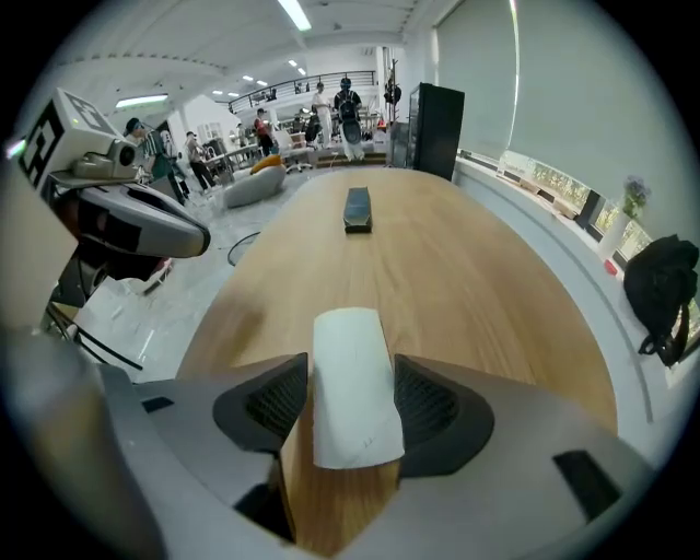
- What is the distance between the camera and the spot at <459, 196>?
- 37.1 cm.
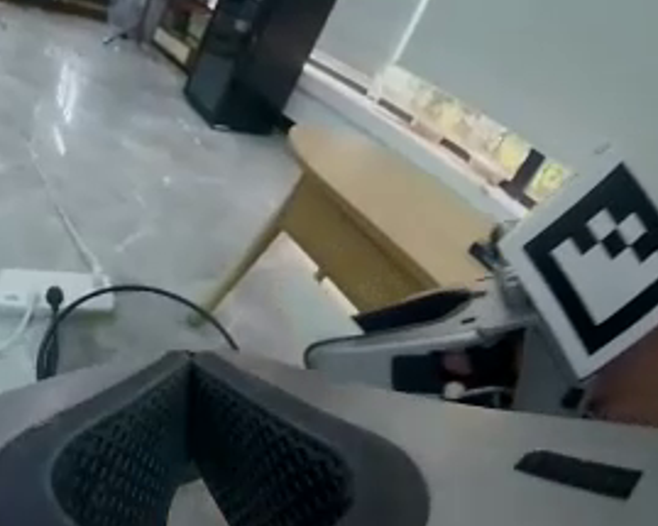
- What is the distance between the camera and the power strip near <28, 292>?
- 51.9 cm.
